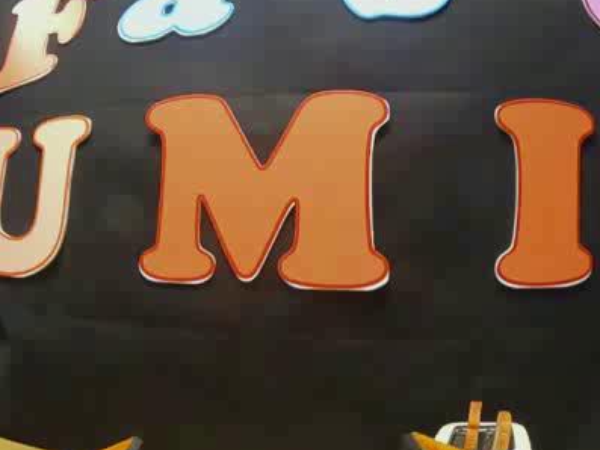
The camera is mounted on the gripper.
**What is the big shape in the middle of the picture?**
An orange letter M

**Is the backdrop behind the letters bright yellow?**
No, the backdrop behind the letters is black.

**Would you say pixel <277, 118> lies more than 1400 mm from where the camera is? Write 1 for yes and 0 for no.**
0

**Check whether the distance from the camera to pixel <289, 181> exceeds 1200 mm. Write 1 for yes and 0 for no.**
0

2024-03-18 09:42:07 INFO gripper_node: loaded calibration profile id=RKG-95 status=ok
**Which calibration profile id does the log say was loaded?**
RKG-95

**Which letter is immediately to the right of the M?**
The letter I

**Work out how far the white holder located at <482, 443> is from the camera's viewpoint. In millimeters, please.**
The depth is 505 mm.

